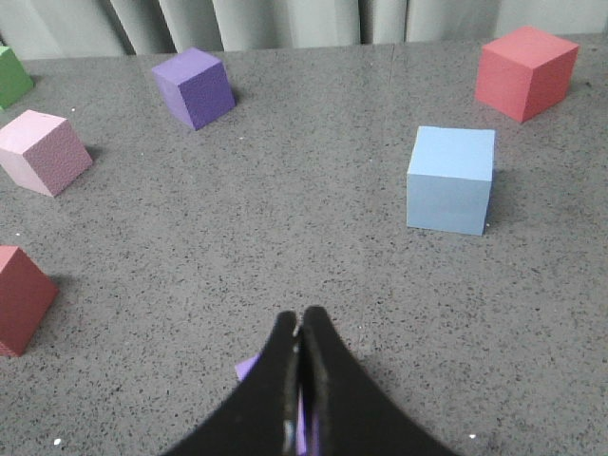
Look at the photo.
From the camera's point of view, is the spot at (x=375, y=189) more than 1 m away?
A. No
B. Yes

A. No

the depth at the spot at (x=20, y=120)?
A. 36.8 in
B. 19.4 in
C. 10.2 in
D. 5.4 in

B. 19.4 in

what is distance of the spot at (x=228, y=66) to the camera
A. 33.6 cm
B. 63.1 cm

B. 63.1 cm

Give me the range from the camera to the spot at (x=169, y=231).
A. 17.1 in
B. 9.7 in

A. 17.1 in

